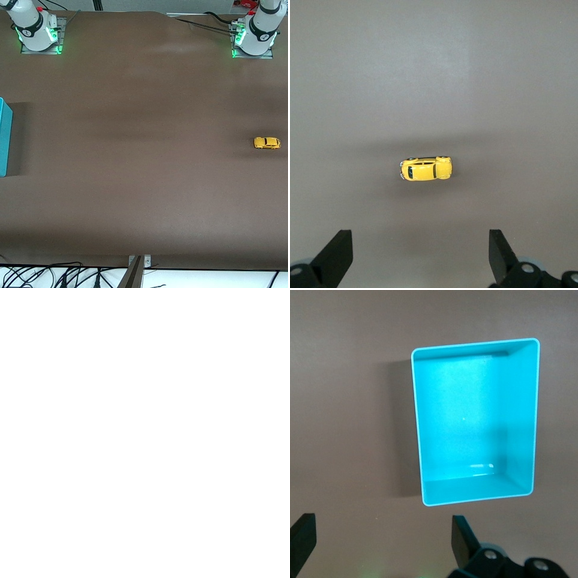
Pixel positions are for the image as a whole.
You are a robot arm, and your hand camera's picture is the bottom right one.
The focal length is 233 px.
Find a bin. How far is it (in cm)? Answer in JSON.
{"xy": [474, 418], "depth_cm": 55.9}
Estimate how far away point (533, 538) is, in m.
0.646
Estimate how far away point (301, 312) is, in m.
0.489
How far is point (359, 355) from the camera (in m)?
0.515
